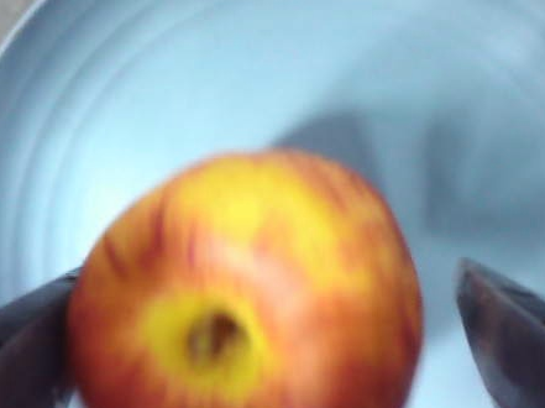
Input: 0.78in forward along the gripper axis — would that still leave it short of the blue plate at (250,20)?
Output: yes
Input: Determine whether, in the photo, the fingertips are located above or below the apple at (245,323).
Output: above
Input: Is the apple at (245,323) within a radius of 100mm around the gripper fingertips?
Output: yes
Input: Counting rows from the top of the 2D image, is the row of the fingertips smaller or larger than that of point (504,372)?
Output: smaller
